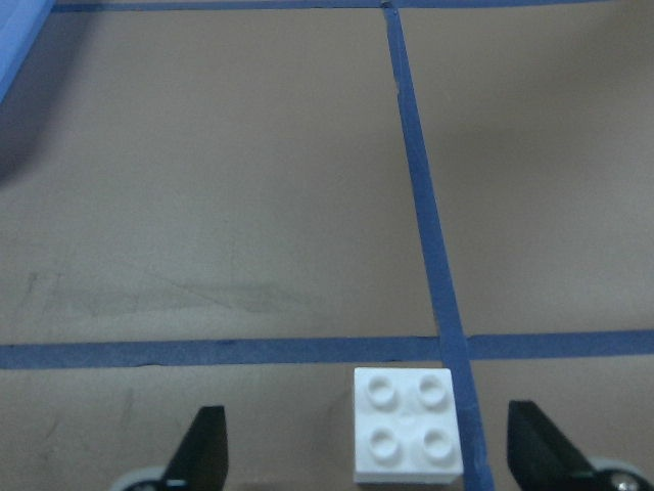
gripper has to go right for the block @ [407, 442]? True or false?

true

